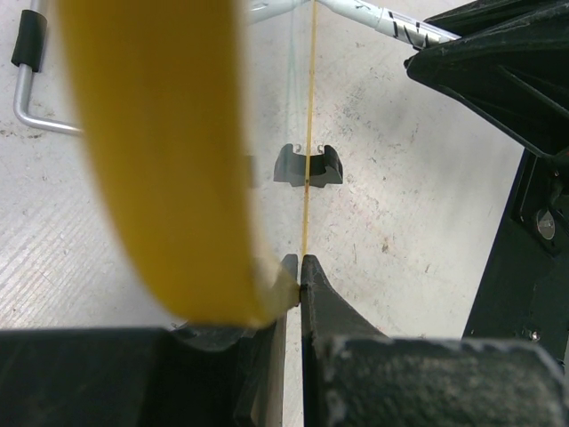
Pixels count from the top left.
Depth of pixel [557, 145] from the viewer? Give it in mm. 166
Depth of pixel [410, 154] from the viewer? Give it in mm. 292
Depth of pixel [349, 134] from the viewer? Give it in mm. 269
Depth of pixel [45, 310] from the viewer? Give it in mm. 174
